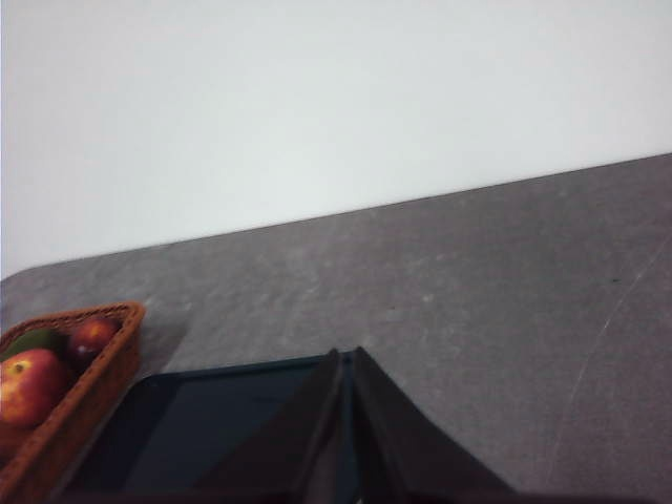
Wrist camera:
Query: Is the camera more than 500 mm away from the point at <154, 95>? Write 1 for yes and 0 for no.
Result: 1
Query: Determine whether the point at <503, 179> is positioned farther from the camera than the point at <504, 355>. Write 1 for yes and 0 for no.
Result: 1
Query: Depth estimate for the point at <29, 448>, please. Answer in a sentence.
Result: The depth is 390 mm.
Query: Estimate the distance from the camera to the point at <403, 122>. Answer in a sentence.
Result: It's 697 mm away.
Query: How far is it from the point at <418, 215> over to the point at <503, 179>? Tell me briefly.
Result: approx 142 mm
